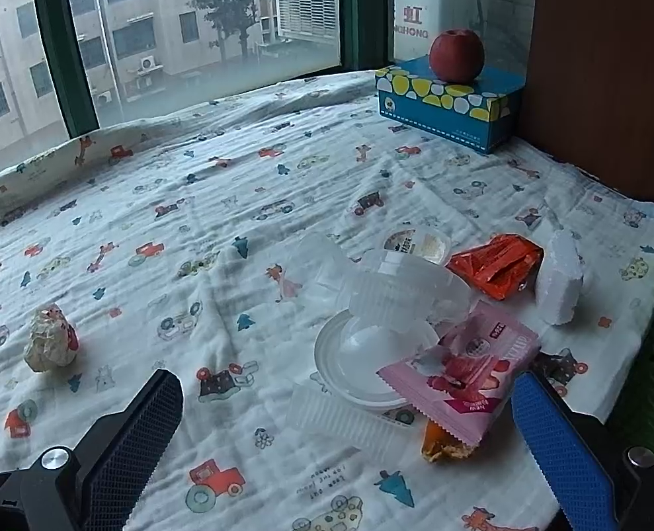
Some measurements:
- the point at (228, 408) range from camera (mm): 283
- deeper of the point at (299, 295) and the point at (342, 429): point at (299, 295)
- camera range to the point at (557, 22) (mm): 406
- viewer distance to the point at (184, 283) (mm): 388
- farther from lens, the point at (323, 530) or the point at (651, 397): point at (651, 397)
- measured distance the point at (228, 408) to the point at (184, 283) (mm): 153
